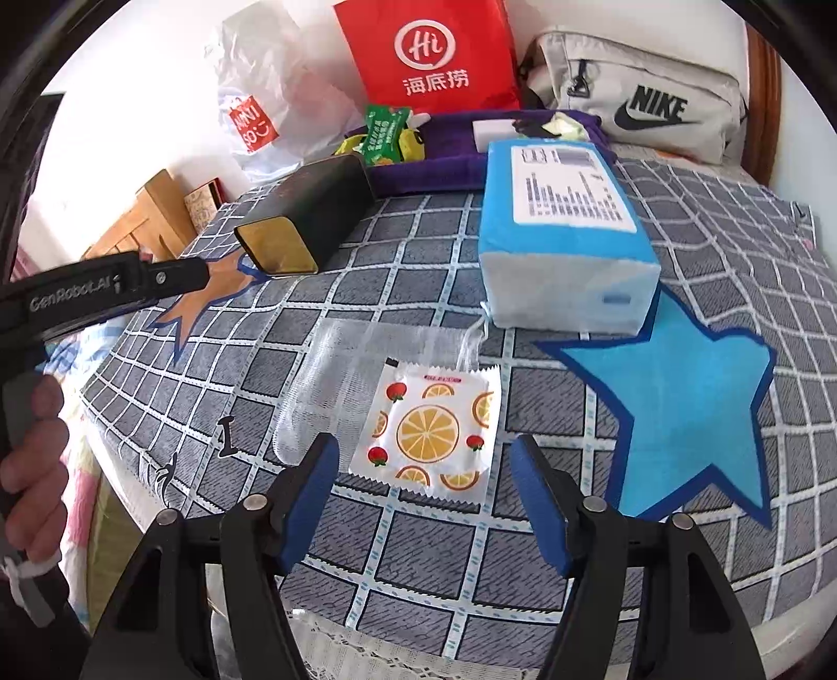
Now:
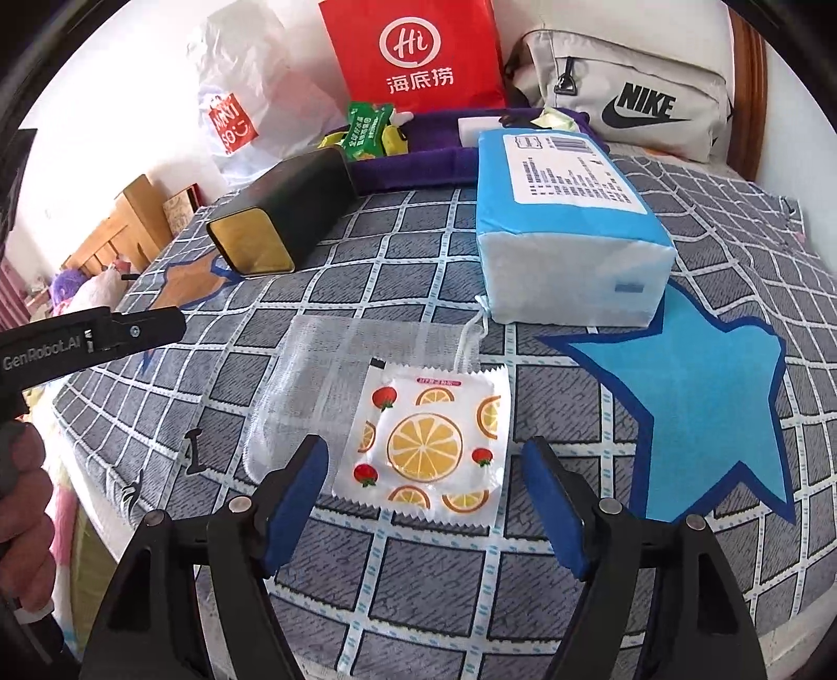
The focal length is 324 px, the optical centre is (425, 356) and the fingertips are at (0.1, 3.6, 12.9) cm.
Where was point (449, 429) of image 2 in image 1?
[449, 419]
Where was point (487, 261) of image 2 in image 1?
[487, 275]
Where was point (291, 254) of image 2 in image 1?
[314, 257]
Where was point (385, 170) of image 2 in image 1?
[402, 177]
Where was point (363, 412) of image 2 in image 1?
[378, 403]
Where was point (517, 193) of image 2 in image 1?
[516, 213]
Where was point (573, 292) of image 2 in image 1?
[565, 303]
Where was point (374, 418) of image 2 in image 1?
[387, 408]
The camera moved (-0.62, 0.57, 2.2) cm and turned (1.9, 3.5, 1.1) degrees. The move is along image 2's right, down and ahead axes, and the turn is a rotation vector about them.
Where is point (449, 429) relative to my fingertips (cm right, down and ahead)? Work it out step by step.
Same point in image 1: (449, 419)
Lens distortion: small
Without the rotation = (449, 419) rotated by (-1.9, -3.5, -1.1) degrees = (431, 430)
Shift in x = 431 - 449 = -18 px
Pixels from centre = 431 - 425 = 6 px
Depth = (focal length * move right - pixels from centre * move ahead) / shift = (324 * (-0.62) - 6 * 2.2) / (-18) = (-200.88 - 13.2) / (-18) = -214.08 / (-18) = 11.9 cm
Right of the camera = (x - centre x) * depth / focal length = (449 - 425) * 11.9 / 324 = 0.9 cm
Down from the camera = (y - centre y) * depth / focal length = (429 - 356) * 11.9 / 324 = 2.7 cm
From the fingertips = (right, down, depth) - fingertips = (0.9, 2.7, 11.9) - (0.1, 3.6, 12.9) = (0.8, -0.9, -1.0) cm
Between the fingers? maybe
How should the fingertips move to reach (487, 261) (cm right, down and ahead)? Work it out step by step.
Same point in image 1: (487, 275)
Lens distortion: small
Without the rotation = (487, 275) rotated by (-1.9, -3.5, -1.1) degrees = (465, 286)
Shift in y = 286 - 261 = 25 px
Pixels from centre = 286 - 356 = -70 px
Depth = (focal length * move down - pixels from centre * move ahead) / shift = (324 * 0.57 - (-70) * 2.2) / 25 = (184.68 - (-154)) / 25 = 338.68 / 25 = 13.5 cm
Right of the camera ~ 2.7 cm
Down from the camera ~ -4.2 cm
From the fingertips = (right, down, depth) - fingertips = (2.7, -4.2, 13.5) - (0.1, 3.6, 12.9) = (2.6, -7.8, 0.6) cm
Between the fingers? no
